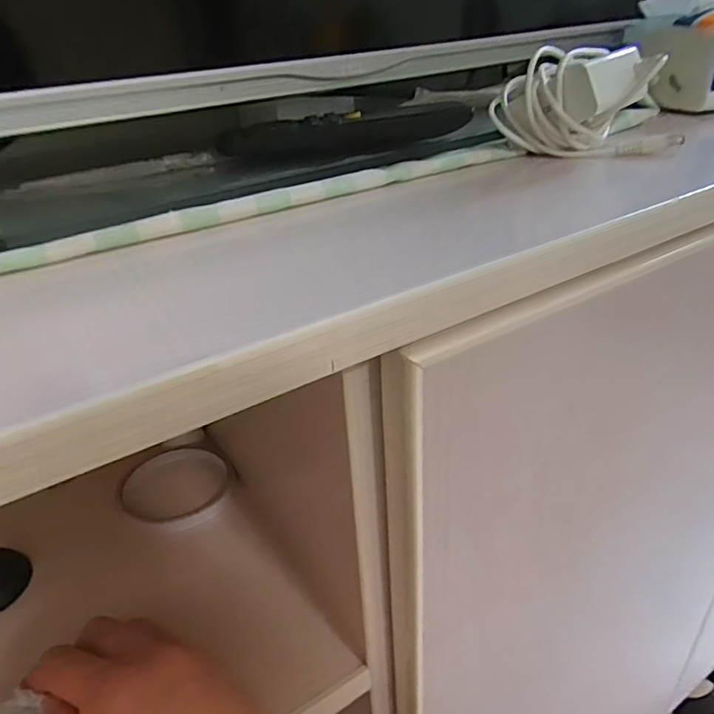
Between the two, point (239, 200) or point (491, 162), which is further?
point (491, 162)

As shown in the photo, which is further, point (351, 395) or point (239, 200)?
point (239, 200)

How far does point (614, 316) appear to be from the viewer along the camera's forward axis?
0.50 m

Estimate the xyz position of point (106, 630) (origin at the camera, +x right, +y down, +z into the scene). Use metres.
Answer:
(-0.127, 0.138, 0.289)

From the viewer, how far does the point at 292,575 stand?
36.6 cm

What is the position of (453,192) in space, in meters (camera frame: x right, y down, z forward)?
(0.057, -0.098, 0.341)

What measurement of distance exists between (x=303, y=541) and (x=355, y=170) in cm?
23.9

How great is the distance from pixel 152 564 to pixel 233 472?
8.6cm

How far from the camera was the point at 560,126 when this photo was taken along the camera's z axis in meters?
0.32

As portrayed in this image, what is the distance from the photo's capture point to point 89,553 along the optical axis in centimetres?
38.9

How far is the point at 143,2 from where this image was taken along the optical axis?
1811 millimetres

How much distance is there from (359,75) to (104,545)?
1.156 ft

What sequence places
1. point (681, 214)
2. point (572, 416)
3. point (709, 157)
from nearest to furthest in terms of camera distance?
point (681, 214)
point (709, 157)
point (572, 416)

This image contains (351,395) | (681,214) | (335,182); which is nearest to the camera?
(351,395)

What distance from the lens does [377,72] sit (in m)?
0.36

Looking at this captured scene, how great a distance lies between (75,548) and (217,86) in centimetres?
31.2

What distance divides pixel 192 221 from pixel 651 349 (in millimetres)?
390

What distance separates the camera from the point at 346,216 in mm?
303

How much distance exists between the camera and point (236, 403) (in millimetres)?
169

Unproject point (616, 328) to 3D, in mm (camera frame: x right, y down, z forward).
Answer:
(227, -25, 502)

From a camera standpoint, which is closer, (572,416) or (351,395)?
(351,395)

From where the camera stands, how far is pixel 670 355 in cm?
46.4

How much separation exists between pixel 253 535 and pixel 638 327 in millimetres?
352
